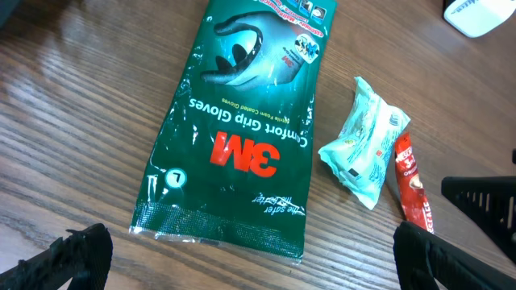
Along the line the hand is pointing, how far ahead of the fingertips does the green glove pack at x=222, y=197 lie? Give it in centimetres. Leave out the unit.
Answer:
9.9
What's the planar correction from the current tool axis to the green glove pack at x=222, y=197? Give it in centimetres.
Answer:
2.8 left and 5.8 down
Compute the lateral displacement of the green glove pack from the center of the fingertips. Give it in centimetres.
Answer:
2.8 left
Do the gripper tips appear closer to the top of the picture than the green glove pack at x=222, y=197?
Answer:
no
